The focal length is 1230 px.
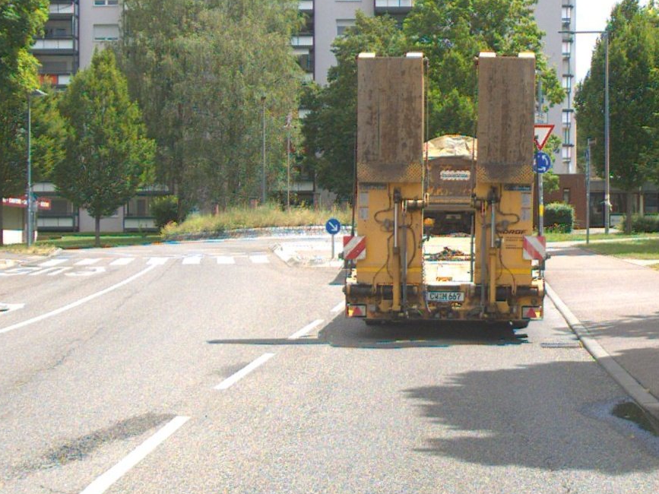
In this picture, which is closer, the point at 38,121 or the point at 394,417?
the point at 394,417

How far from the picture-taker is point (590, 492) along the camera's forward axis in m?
7.01

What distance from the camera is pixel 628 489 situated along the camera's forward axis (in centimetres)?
706

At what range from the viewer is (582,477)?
7440 millimetres

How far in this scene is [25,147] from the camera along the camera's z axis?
4557 cm

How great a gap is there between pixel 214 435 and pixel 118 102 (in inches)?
2483

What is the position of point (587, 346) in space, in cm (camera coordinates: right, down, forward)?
(318, 117, 1503)

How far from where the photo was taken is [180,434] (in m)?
8.79

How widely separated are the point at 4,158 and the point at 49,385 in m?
36.3

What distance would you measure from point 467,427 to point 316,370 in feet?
11.9

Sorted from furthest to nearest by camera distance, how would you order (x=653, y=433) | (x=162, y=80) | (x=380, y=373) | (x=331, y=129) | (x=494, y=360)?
1. (x=162, y=80)
2. (x=331, y=129)
3. (x=494, y=360)
4. (x=380, y=373)
5. (x=653, y=433)

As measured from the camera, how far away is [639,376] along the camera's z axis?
1191cm

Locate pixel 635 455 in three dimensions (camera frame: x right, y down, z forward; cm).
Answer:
(209, 136, 833)

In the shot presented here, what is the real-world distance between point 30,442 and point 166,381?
311 centimetres

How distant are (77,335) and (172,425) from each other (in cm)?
677

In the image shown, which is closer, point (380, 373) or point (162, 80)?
point (380, 373)

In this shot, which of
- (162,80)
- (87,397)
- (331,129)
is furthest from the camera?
(162,80)

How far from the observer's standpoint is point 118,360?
13.1m

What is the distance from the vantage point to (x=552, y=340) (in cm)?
1552

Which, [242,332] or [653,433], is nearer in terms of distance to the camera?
[653,433]

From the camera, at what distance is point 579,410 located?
10079mm

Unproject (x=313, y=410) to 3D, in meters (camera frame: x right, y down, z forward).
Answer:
(-0.12, 1.26, 10.03)

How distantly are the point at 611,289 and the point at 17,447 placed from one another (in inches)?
652
